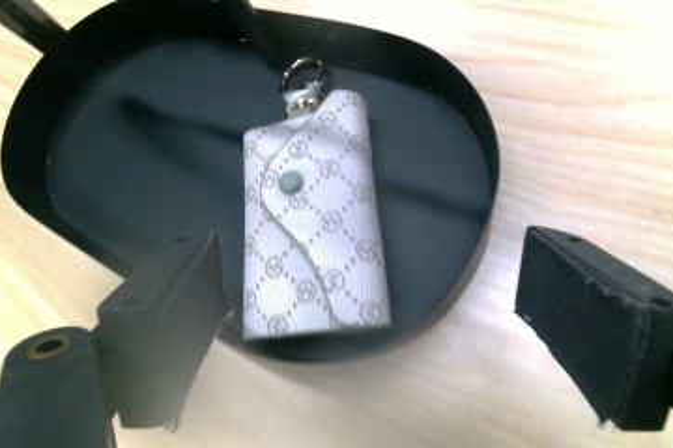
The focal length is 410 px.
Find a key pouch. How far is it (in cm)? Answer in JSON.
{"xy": [316, 215], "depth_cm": 16.6}
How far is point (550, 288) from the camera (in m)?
0.086
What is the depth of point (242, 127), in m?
0.229
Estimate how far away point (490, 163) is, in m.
0.170
